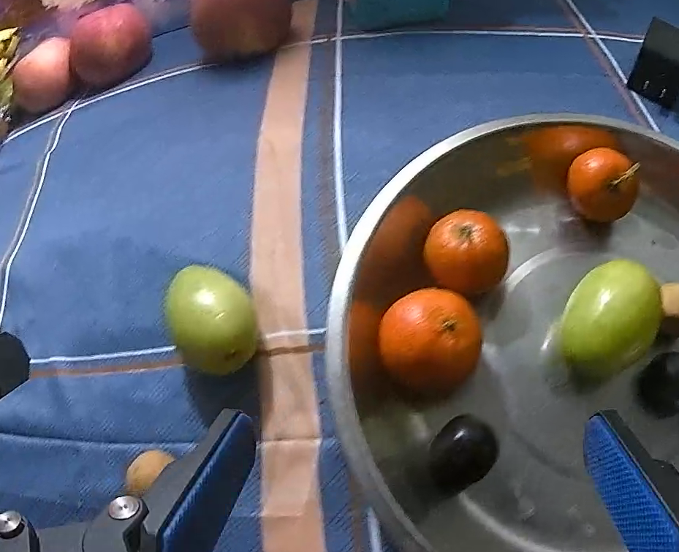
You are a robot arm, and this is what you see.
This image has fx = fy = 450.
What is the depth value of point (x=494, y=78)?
about 25.6 centimeters

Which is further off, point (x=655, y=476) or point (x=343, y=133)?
point (x=343, y=133)

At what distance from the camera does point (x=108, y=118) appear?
about 30.3 centimeters

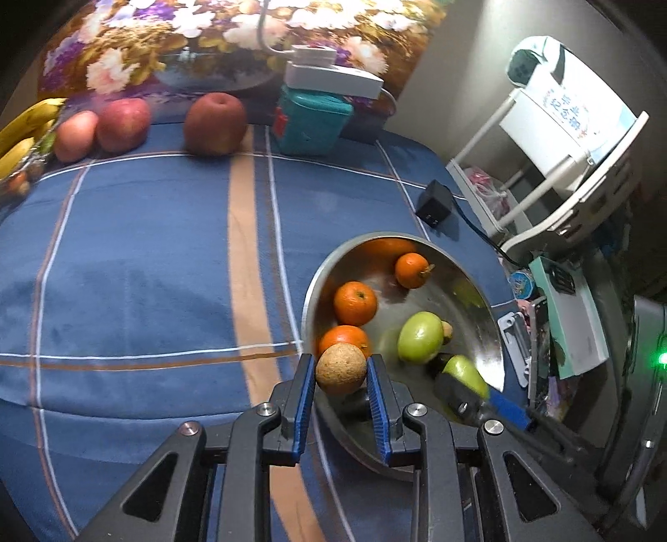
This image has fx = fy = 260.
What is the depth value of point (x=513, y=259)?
about 42.1 centimeters

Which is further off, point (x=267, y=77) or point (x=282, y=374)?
point (x=267, y=77)

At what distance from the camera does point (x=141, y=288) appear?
about 15.6 centimeters

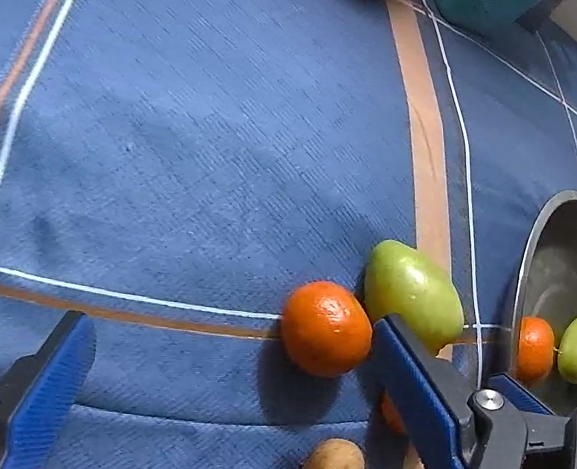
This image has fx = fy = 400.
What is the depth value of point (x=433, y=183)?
about 21.0 centimeters

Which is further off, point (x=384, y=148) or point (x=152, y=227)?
point (x=384, y=148)

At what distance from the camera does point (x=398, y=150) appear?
about 20.5 centimeters

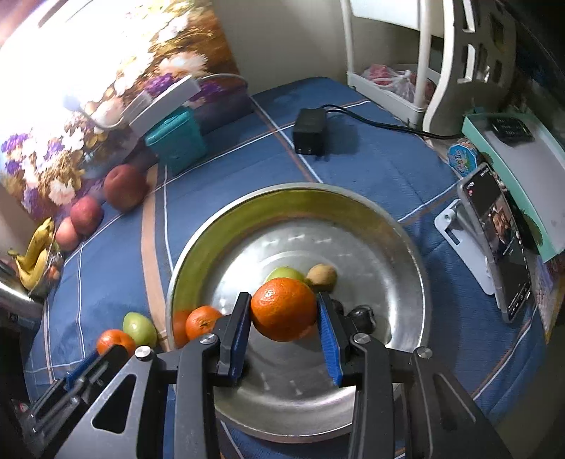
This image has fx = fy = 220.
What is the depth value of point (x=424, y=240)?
about 19.2 centimeters

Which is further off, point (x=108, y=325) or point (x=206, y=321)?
point (x=108, y=325)

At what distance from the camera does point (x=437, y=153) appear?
about 23.8 centimeters

